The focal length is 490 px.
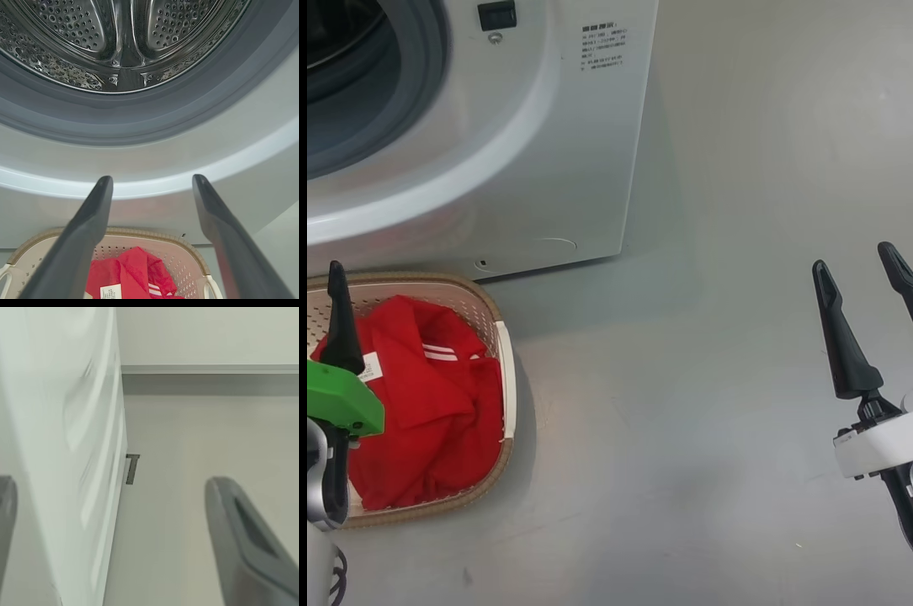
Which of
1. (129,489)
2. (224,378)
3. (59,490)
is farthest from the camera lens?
(224,378)

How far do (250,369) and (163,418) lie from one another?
0.559ft

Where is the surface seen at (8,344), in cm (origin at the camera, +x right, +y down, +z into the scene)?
(-7.4, -5.9, 24.9)

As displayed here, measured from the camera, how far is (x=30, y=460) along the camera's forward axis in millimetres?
286

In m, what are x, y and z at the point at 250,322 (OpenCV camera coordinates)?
(0.160, -0.219, 0.831)

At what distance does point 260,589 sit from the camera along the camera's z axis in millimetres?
84

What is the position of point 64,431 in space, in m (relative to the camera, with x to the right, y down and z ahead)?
(-0.067, -0.019, 0.370)

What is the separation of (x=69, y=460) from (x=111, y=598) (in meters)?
0.237

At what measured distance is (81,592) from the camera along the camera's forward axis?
1.381 ft

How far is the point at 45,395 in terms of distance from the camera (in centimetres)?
31.9

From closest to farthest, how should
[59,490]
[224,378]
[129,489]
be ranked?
[59,490] < [129,489] < [224,378]

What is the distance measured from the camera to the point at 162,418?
2.922ft

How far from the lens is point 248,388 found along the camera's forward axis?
38.03 inches

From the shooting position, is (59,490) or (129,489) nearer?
(59,490)

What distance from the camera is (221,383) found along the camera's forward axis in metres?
0.987

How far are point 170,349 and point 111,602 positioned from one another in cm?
47.6

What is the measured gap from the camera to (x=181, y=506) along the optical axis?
2.268 feet

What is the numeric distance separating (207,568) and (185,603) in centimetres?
5.9

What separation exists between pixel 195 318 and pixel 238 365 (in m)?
0.113

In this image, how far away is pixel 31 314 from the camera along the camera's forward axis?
289 mm

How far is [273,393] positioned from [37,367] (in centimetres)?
70.7
